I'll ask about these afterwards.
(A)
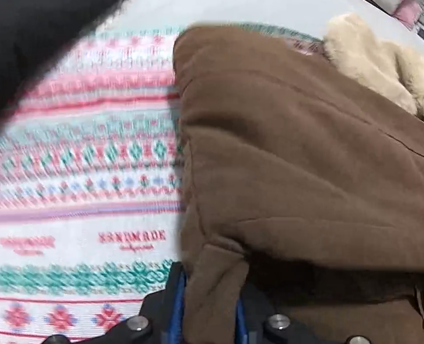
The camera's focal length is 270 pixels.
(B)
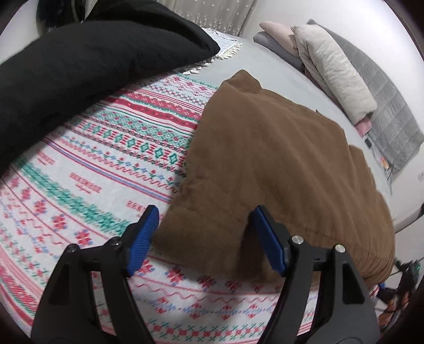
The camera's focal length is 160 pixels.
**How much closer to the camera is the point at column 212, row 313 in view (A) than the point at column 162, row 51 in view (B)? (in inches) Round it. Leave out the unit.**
6

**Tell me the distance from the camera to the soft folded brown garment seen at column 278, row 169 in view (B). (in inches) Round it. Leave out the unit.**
6

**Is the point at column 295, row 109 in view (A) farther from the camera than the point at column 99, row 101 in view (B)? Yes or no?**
no

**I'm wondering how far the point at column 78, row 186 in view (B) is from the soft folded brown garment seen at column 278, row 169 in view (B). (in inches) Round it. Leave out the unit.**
7

